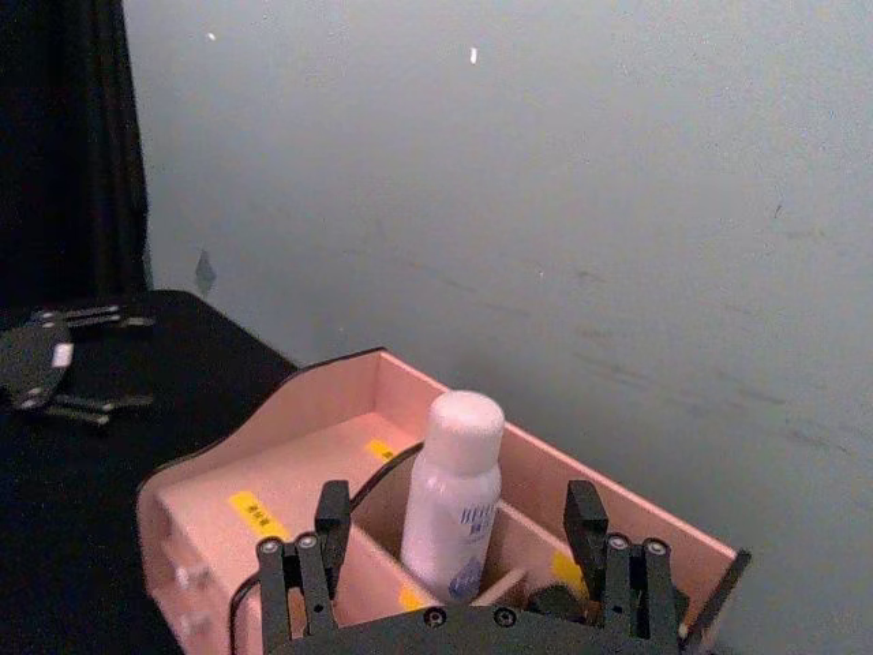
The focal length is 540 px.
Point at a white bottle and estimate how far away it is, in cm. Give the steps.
Pixel: (453, 498)
Opposite edges: (410, 488), (499, 502)
Size in the image = √((499 − 410)² + (502 − 488)²) = 90 px
True size ≈ 4.3 cm
Depth = focal length × true size ÷ size in the image = 540 × 4.3 ÷ 90 = 25.8 cm
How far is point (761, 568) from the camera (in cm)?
35.0
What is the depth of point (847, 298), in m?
0.29
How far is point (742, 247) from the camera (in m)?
0.32
